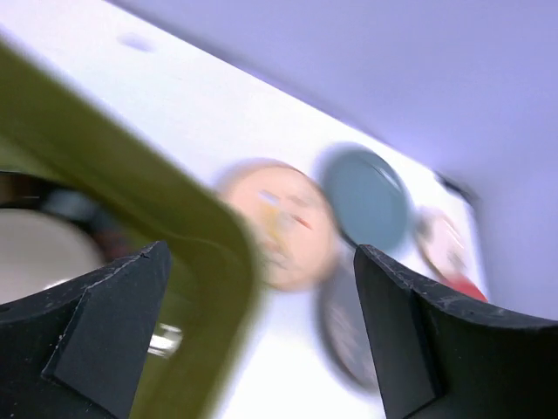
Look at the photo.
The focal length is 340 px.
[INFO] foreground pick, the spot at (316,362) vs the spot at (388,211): the spot at (316,362)
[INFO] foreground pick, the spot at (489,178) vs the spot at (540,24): the spot at (540,24)
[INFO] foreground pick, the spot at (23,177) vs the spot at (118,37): the spot at (23,177)
